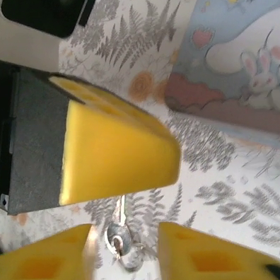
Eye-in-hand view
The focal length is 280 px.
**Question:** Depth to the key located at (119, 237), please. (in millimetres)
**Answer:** 285 mm

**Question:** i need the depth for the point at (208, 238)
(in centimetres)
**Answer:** 8 cm

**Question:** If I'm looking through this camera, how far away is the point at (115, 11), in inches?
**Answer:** 16 in

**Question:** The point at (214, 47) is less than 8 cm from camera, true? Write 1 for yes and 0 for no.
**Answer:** 0

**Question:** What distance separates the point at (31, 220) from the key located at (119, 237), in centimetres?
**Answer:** 21 cm

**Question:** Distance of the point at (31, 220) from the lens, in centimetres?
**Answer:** 43 cm

